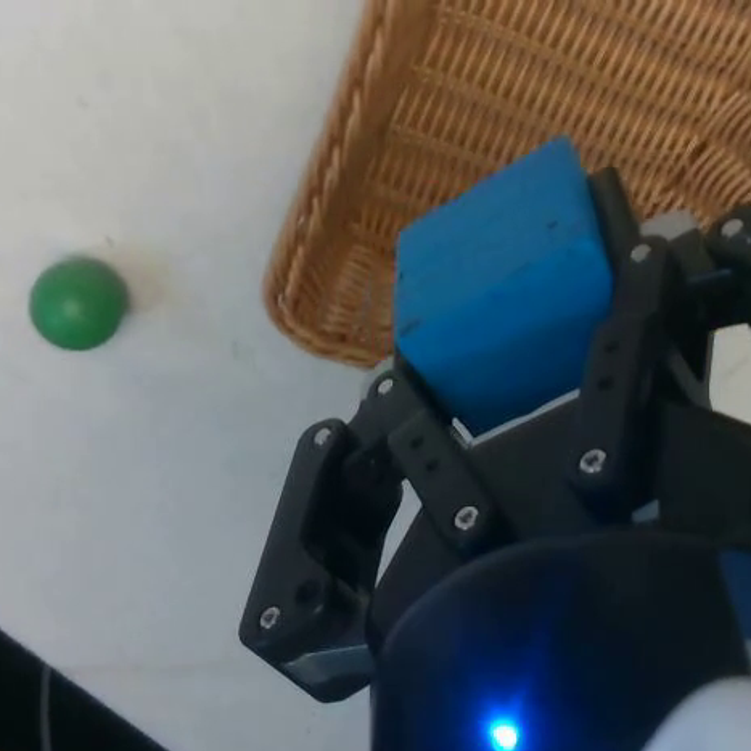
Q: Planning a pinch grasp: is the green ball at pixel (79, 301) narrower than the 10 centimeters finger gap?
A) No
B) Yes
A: B) Yes
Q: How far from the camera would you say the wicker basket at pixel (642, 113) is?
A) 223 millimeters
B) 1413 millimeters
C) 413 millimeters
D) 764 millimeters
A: C) 413 millimeters
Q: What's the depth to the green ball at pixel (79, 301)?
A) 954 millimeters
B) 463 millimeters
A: B) 463 millimeters
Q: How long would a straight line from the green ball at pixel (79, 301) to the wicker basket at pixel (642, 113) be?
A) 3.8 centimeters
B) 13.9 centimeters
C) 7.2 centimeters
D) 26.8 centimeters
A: D) 26.8 centimeters
